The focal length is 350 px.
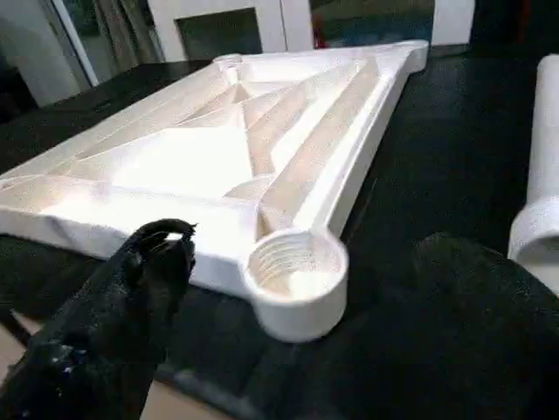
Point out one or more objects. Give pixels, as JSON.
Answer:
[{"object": "threaded round corner socket", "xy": [295, 279]}]

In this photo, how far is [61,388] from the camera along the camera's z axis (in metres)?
0.051

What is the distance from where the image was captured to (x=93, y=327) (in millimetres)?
57

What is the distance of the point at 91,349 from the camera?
0.181 ft

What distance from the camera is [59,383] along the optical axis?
0.051 meters

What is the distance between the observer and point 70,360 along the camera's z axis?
0.053 meters

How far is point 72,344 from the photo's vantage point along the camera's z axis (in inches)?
2.13
